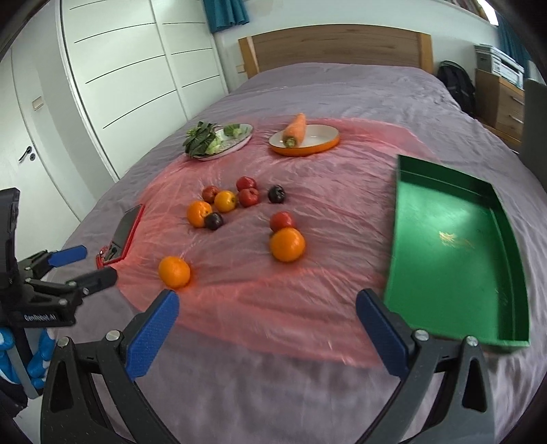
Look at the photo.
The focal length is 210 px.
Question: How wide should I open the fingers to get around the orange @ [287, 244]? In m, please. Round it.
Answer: 0.04 meters.

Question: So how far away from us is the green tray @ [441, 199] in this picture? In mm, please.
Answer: 254 millimeters.

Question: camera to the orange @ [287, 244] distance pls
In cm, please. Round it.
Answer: 24 centimeters.

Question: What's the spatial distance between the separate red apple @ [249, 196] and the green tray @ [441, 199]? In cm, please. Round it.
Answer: 32 centimeters.

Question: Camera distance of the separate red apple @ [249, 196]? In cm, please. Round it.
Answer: 33 centimeters.

